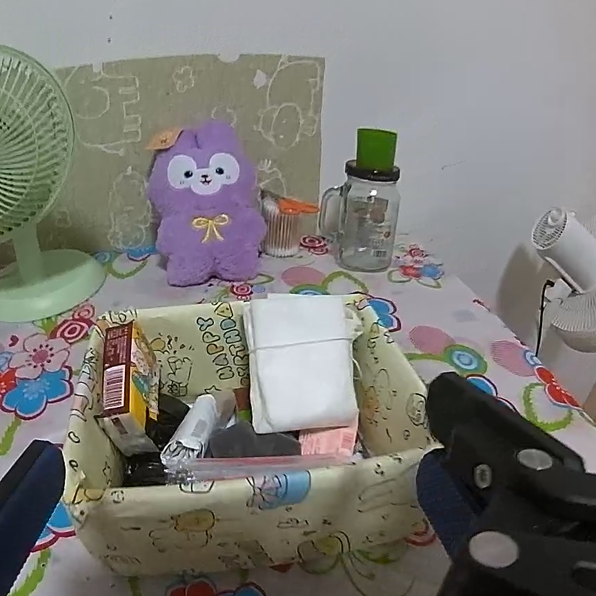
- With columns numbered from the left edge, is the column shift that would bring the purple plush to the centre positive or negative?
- Positive.
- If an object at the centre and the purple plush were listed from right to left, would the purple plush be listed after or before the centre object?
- After.
